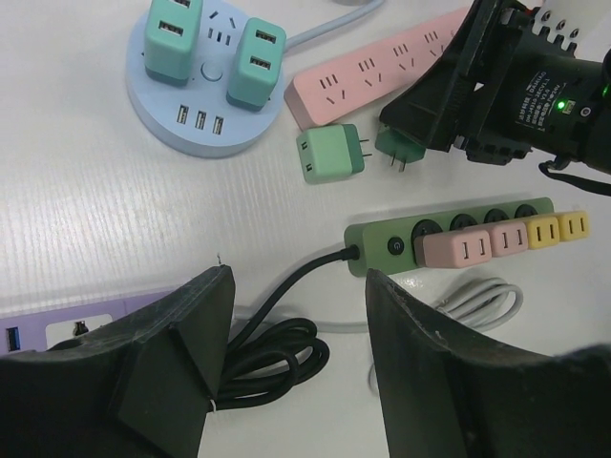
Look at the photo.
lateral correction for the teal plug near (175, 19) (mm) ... left 71
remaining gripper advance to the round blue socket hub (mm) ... 134
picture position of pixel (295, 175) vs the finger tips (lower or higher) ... higher
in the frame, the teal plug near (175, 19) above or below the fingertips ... above
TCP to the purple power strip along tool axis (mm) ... 6
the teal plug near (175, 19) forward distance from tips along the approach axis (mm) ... 137
